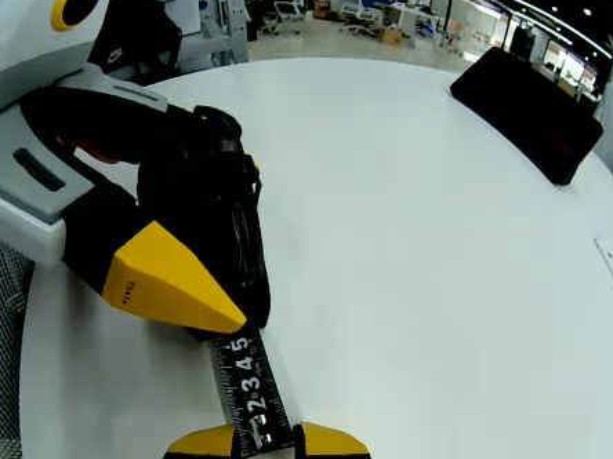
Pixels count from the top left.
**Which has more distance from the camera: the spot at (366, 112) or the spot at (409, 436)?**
spot at (366, 112)

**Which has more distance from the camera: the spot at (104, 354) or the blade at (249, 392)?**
spot at (104, 354)

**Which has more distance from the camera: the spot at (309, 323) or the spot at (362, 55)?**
spot at (362, 55)

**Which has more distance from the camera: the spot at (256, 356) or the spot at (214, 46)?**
spot at (214, 46)

